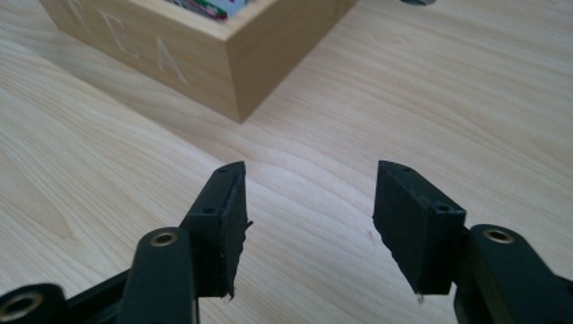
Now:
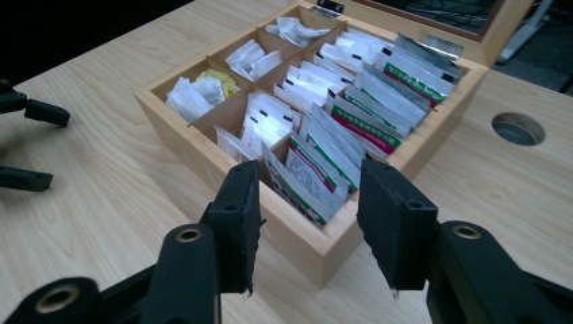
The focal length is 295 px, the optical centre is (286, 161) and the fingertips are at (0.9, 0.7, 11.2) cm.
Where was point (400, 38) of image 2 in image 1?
out of view
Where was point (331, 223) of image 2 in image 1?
[233, 19]
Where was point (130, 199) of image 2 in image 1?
[23, 79]
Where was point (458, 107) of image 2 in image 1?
out of view
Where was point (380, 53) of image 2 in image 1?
out of view
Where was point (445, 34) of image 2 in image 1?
out of view
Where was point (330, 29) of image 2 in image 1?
out of view
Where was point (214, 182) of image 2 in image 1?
[123, 50]
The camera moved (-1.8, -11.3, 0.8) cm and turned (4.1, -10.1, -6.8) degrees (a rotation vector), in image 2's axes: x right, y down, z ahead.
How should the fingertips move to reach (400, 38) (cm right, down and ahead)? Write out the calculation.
In image 1: out of view, so can't triangulate
Estimated depth: about 27.1 cm
Right of the camera: about 10.6 cm
Down from the camera: about -11.4 cm
From the fingertips = (right, down, depth) - fingertips = (10.6, -11.4, 27.1) - (0.9, 0.7, 11.2) = (9.7, -12.1, 15.9) cm
Between the fingers? no
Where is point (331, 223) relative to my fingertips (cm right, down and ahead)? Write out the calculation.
In image 1: (233, 19)
Lens distortion: small
Corrected for the turn = (233, 19) rotated by (-4.1, 10.1, 6.8) degrees = (301, 44)
Parallax in y = 44 - 223 = -179 px
Pixels from centre = 44 - 161 = -117 px
Depth = (focal length * move down - pixels from centre * move ahead) / parallax = (295 * (-11.3) - (-117) * 0.8) / (-179) = (-3333.5 - (-93.6)) / (-179) = -3239.9 / (-179) = 18.1 cm
Right of the camera = (x - centre x) * depth / focal length = (331 - 286) * 18.1 / 295 = 2.8 cm
Down from the camera = (y - centre y) * depth / focal length = (223 - 161) * 18.1 / 295 = 3.8 cm
From the fingertips = (right, down, depth) - fingertips = (2.8, 3.8, 18.1) - (0.9, 0.7, 11.2) = (1.9, 3.1, 6.9) cm
Between the fingers? no
